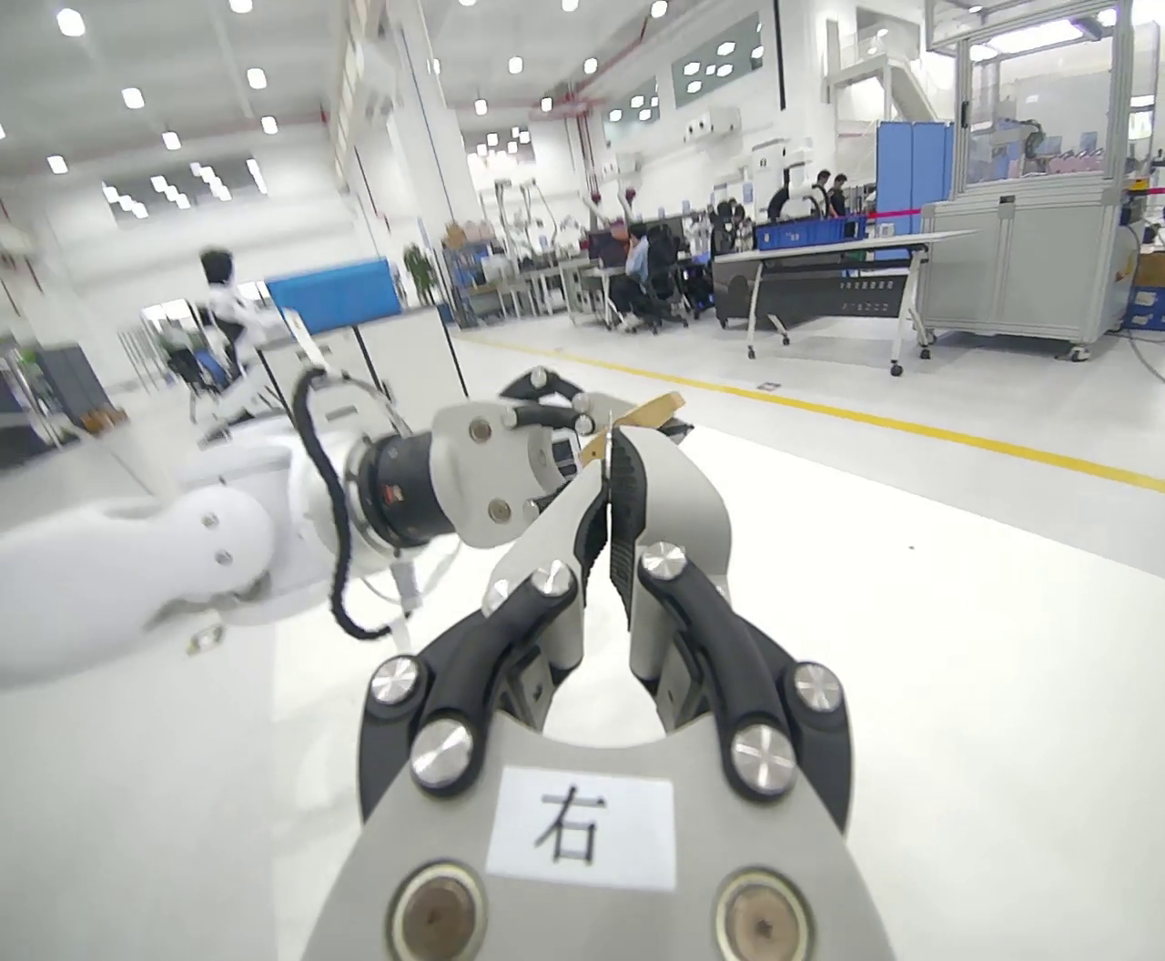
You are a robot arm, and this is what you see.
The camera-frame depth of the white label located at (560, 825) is 2.0 inches.
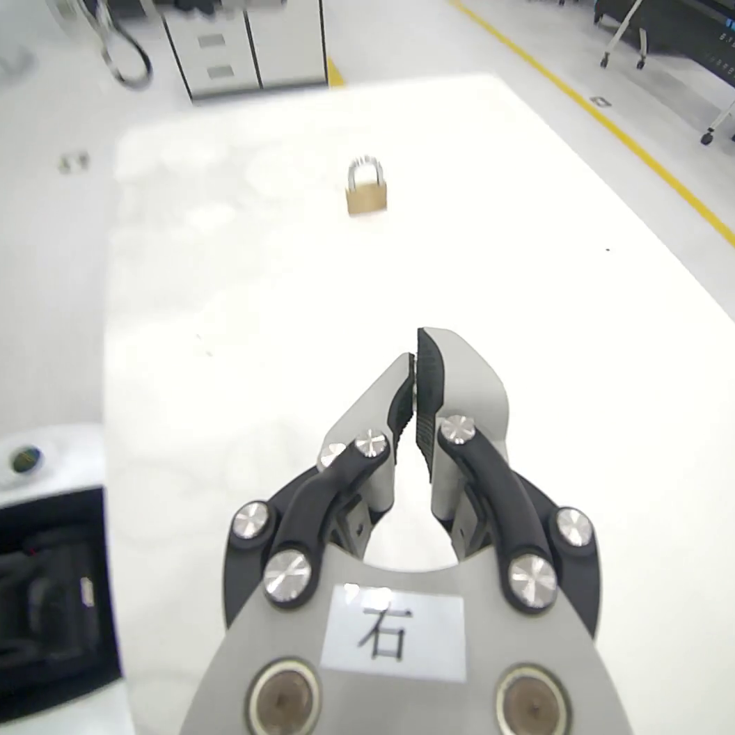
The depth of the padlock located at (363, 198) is 14.1 inches.
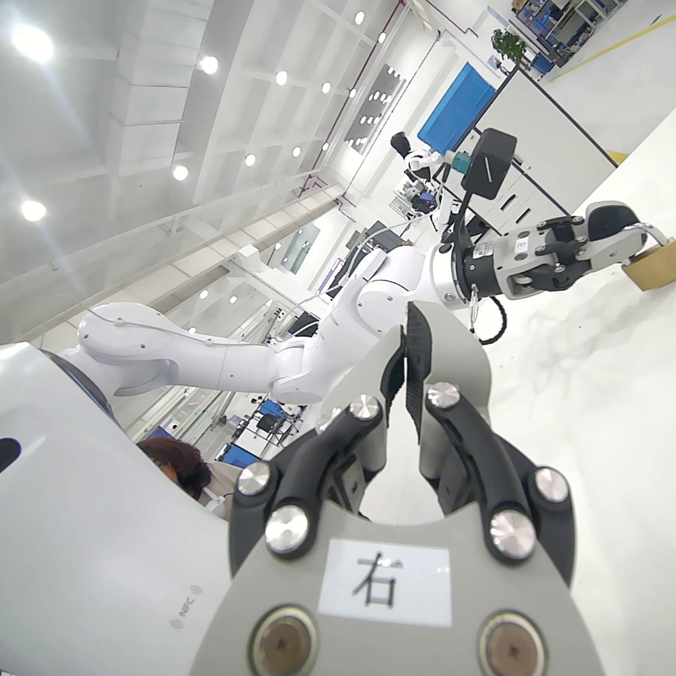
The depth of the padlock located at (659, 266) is 9.9 inches.
